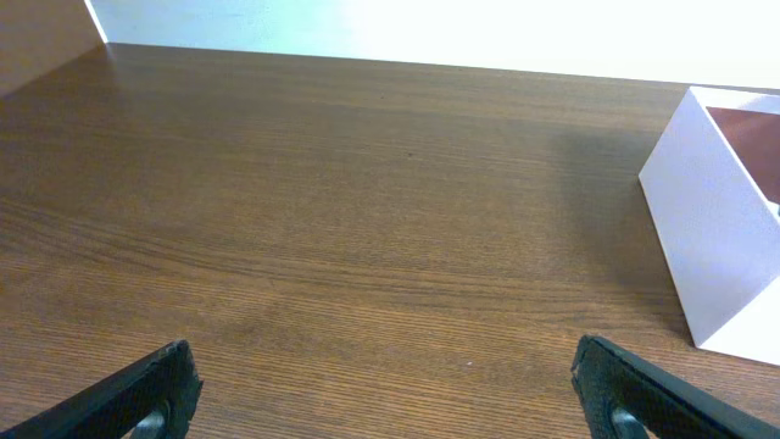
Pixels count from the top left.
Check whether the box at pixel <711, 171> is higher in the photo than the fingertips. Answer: yes
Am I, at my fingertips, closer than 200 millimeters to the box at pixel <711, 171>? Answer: no
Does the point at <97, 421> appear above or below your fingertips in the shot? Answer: below
